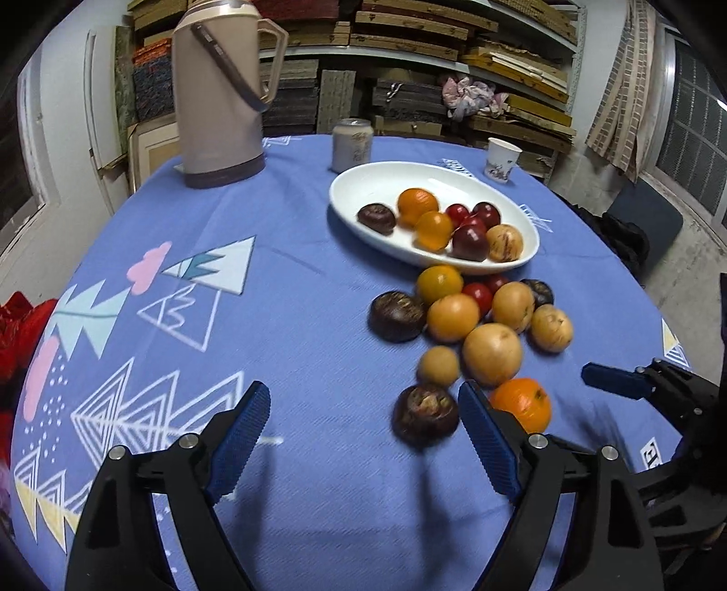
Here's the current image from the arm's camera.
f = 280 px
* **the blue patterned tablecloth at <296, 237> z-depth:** 286 millimetres.
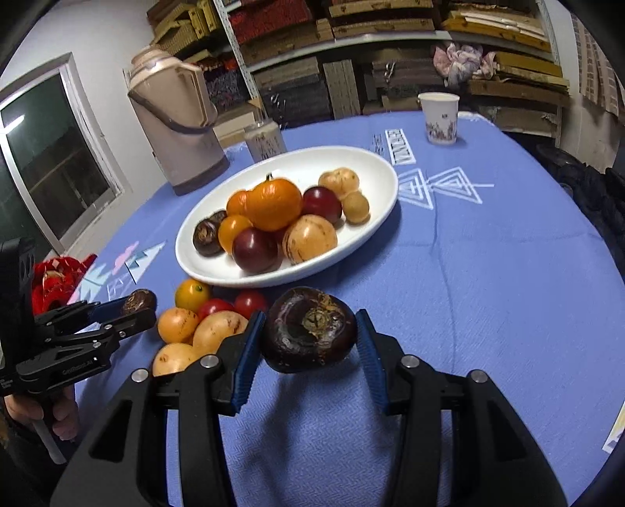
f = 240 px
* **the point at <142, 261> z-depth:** 323 millimetres.
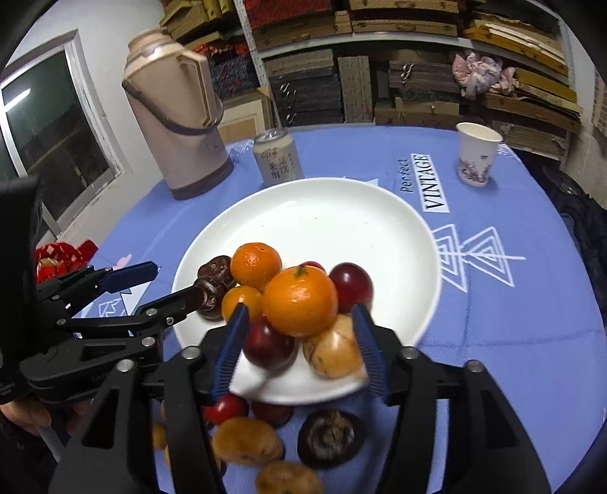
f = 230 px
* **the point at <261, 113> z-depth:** 1144 millimetres.
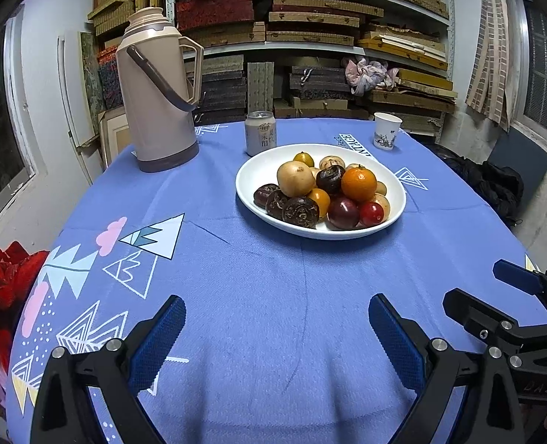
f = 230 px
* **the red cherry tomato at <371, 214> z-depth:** 252 millimetres.
